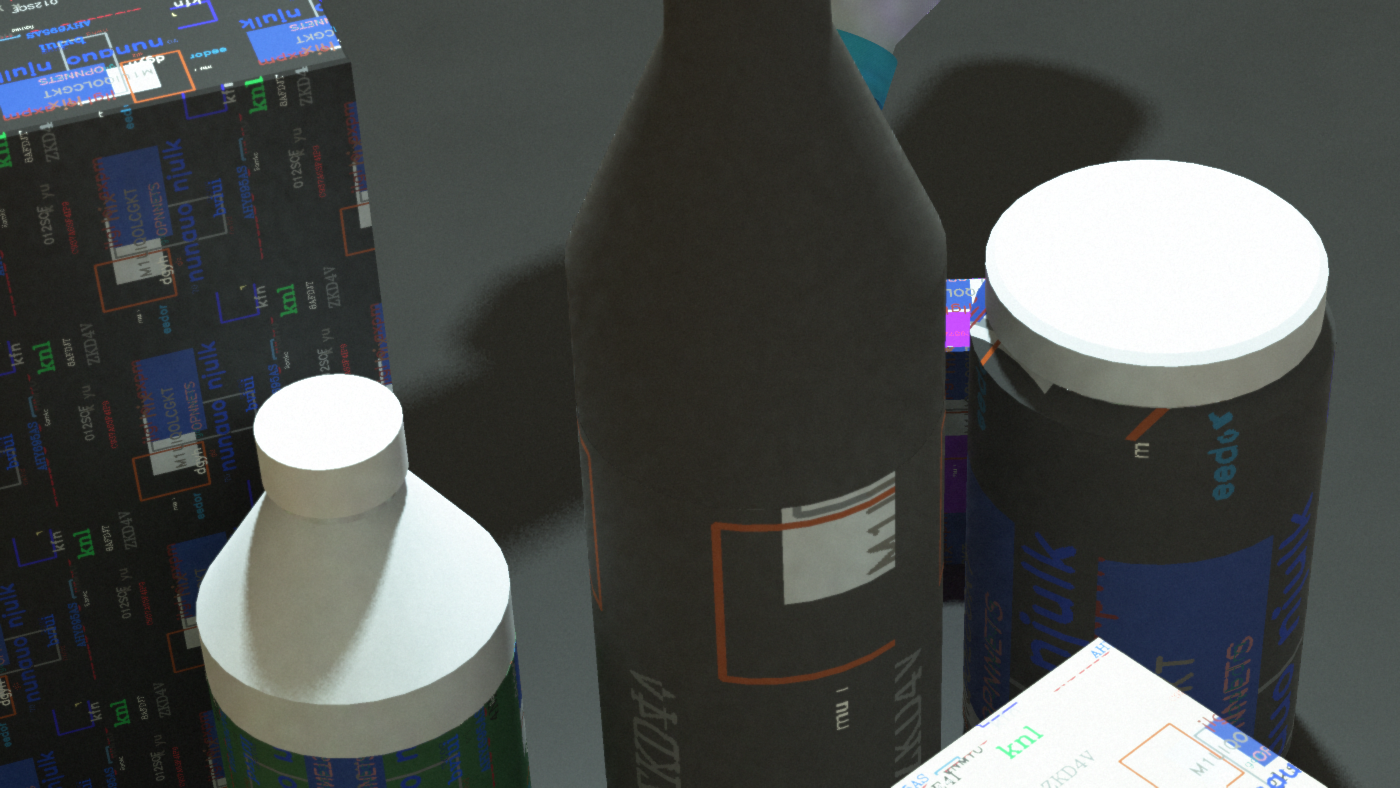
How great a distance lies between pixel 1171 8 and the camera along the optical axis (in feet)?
3.415

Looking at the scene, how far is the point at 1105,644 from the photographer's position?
25.35 inches

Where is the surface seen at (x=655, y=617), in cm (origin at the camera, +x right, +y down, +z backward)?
(-0.9, 4.6, -65.9)

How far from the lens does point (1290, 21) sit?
1032 millimetres

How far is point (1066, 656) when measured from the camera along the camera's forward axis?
0.726 meters

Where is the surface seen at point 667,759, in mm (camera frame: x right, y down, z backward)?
(-7, 78, -685)

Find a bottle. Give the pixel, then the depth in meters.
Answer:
[358,614], 0.650 meters

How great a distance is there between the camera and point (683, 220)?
1.980ft

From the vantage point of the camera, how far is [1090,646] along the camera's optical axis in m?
0.644

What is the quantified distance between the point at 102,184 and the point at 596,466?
0.380 feet

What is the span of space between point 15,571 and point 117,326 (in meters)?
0.067

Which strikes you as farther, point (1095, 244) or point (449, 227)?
point (449, 227)

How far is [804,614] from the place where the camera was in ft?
2.130

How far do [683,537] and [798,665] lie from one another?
4.0 centimetres

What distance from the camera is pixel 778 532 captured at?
2.081 feet

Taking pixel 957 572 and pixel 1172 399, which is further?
pixel 957 572

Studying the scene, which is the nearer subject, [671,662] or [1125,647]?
[671,662]

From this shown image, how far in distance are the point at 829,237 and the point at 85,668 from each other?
22.5 cm
